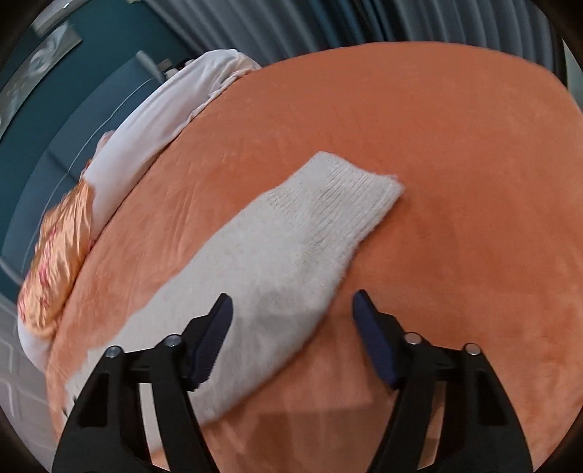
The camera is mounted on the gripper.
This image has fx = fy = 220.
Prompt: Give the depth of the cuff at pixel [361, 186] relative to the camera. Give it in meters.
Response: 0.139 meters

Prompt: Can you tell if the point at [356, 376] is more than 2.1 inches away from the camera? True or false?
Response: true

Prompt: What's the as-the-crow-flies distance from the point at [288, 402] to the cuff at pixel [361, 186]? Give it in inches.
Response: 5.4 inches

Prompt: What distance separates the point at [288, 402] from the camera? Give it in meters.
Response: 0.096 meters

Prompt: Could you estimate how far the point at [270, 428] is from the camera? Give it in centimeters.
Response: 9.0 centimeters

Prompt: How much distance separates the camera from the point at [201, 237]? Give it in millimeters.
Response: 211 millimeters

